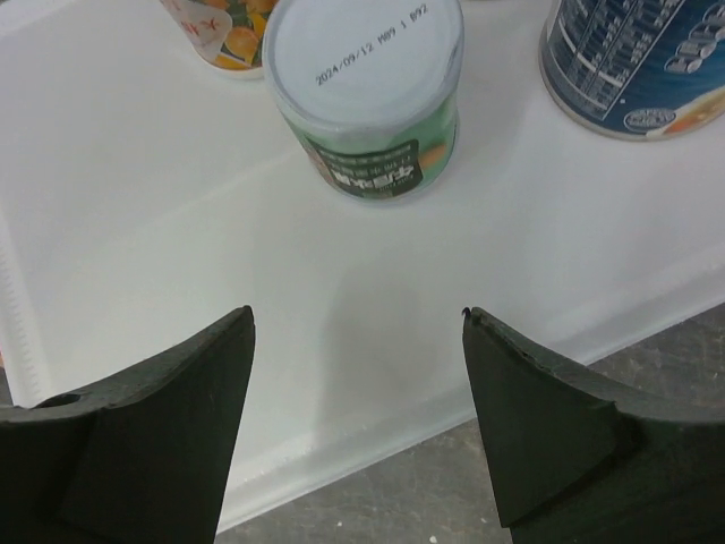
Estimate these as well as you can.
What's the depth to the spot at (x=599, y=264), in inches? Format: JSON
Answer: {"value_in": 7.0}
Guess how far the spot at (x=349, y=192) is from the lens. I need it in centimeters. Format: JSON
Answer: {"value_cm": 18.9}
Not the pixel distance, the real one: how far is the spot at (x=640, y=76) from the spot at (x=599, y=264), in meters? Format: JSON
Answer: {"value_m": 0.070}
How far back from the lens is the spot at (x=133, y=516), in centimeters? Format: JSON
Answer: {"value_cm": 7.5}
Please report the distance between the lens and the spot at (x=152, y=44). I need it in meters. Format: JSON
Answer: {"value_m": 0.233}
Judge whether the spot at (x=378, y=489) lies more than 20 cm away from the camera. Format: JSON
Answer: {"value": true}
